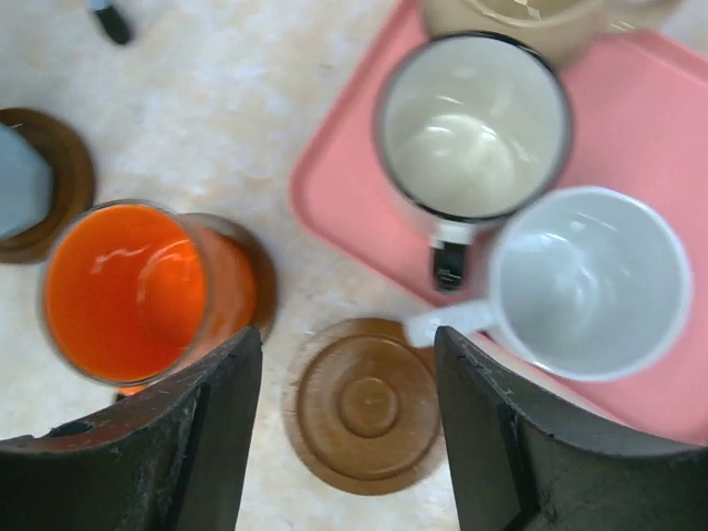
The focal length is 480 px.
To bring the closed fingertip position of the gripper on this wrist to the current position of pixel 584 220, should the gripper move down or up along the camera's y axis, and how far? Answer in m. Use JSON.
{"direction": "up", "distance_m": 0.045}

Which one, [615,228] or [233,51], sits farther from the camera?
[233,51]

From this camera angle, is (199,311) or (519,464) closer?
(519,464)

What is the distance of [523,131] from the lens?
250 mm

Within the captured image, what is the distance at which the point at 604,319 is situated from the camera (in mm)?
277

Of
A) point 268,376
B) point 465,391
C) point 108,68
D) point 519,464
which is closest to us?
point 519,464

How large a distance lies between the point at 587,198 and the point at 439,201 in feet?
0.33

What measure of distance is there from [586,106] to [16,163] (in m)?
0.35

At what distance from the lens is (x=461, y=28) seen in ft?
0.78

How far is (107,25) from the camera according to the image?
1.057ft

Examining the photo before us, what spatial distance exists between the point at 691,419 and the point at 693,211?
129mm

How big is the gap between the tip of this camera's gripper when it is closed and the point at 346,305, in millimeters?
164

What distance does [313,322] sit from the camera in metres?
0.31

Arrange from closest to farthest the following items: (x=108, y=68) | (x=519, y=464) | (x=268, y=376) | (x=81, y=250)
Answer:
(x=519, y=464) → (x=81, y=250) → (x=268, y=376) → (x=108, y=68)

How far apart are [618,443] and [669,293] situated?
192mm

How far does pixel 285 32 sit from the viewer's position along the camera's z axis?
1.083 ft

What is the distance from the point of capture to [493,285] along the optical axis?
21.5 cm

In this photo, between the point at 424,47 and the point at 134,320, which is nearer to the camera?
the point at 424,47

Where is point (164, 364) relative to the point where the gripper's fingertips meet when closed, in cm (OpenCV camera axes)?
(-10.2, 3.3, 11.3)

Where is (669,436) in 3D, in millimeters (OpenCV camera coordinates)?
(194, 105, 287)

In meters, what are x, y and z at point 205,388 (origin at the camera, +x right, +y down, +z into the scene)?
(-0.029, 0.024, 0.093)

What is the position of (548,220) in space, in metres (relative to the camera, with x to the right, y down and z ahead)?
(0.097, -0.022, 0.237)

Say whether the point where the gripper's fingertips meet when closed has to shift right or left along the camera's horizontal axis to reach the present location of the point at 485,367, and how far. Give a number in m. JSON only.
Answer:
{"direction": "right", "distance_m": 0.031}

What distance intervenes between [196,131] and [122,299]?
0.409ft

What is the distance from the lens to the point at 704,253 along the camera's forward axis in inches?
11.50

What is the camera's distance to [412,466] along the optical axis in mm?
293

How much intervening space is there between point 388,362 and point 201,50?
249 mm
